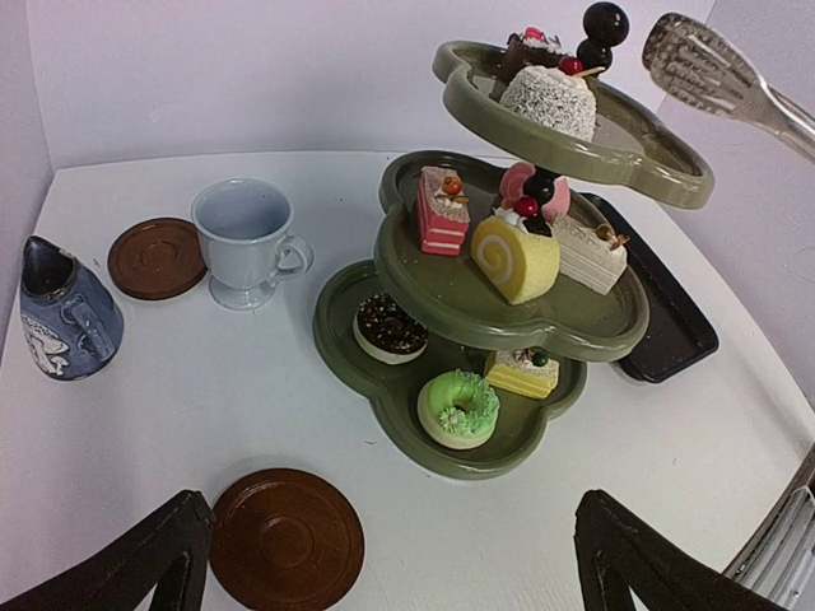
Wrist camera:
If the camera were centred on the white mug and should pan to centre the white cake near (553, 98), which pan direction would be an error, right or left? left
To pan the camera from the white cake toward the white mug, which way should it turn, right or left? left
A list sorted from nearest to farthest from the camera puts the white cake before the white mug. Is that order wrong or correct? correct
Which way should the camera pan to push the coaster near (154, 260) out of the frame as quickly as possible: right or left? right
